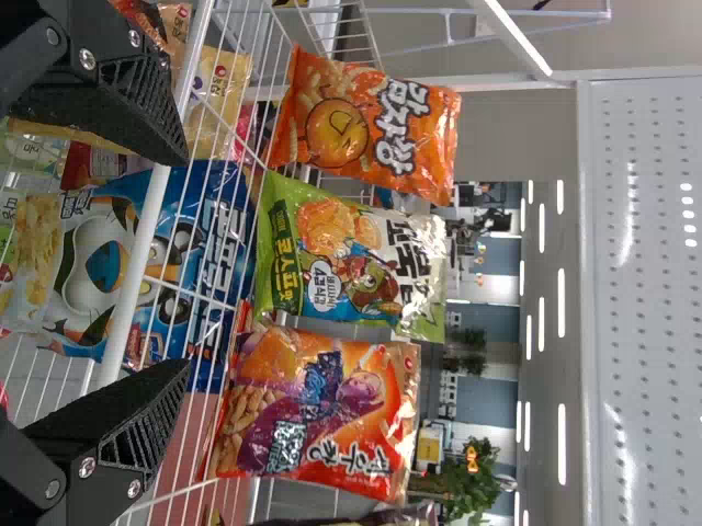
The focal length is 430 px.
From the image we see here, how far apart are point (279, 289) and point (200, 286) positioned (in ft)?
0.371

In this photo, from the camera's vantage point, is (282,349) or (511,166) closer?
(282,349)

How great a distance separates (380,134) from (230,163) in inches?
7.08

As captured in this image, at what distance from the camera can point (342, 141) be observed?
49.4 cm

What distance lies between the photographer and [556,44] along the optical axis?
1.727 metres

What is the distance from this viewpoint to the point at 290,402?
42.1 cm

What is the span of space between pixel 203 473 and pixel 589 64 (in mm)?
1945

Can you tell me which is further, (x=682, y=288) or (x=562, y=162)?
(x=562, y=162)

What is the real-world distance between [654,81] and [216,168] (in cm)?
52.6

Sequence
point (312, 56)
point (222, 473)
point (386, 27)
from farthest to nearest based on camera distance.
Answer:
1. point (386, 27)
2. point (312, 56)
3. point (222, 473)

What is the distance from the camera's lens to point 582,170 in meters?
0.496

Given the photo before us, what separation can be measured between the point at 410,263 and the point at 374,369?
0.124 m

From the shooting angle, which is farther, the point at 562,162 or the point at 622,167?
the point at 562,162

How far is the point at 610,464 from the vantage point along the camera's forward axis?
41.1 cm

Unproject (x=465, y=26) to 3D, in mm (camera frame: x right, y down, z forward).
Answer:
(465, -994, 1819)

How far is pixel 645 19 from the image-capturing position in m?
1.645

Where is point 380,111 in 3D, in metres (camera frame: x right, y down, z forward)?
(0.028, -0.175, 0.504)

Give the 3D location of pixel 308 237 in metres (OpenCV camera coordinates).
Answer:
(-0.048, -0.024, 0.446)

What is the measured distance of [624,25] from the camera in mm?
1666

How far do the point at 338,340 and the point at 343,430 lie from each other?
0.294ft

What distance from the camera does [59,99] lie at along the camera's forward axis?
0.110 meters

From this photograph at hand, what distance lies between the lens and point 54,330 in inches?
18.21

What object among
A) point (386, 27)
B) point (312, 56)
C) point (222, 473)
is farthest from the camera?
point (386, 27)
